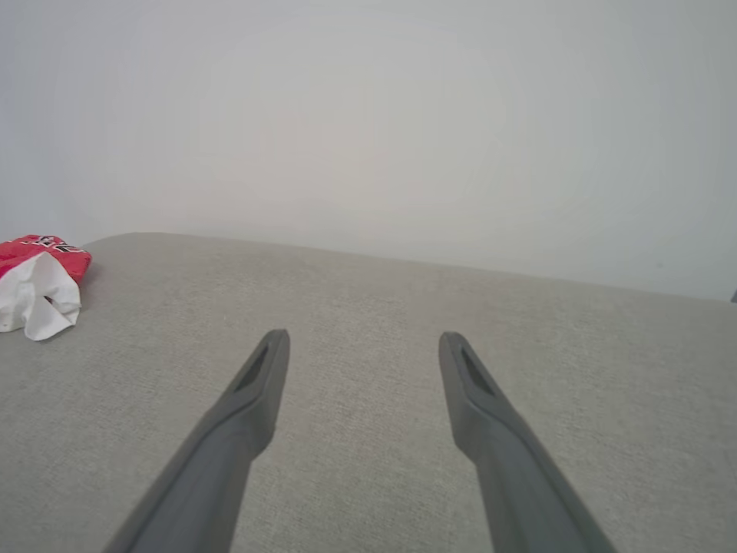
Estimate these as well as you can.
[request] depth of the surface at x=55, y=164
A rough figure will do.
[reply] 78 centimetres.
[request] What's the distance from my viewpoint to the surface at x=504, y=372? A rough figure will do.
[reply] 28 centimetres.
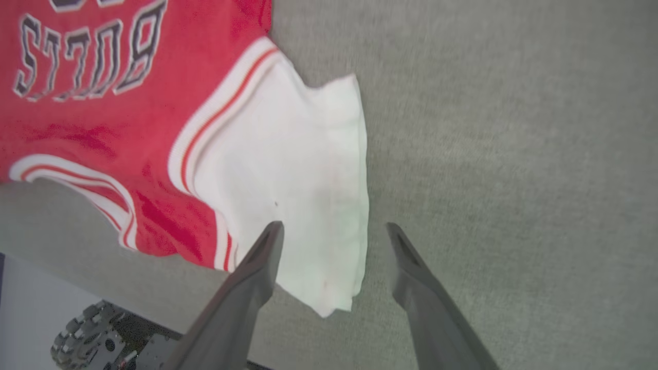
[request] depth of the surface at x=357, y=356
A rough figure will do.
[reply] 14 centimetres.
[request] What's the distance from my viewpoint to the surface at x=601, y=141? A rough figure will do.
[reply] 12 centimetres.
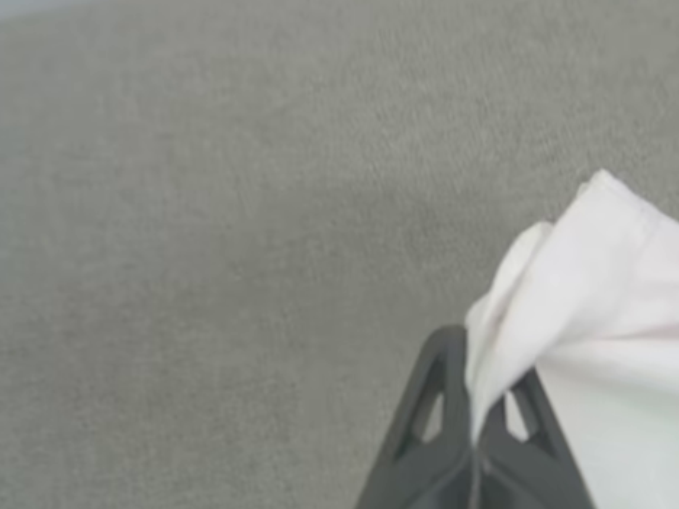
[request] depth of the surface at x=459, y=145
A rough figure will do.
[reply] 32 centimetres.
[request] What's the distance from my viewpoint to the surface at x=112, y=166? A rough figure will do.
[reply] 35 centimetres.
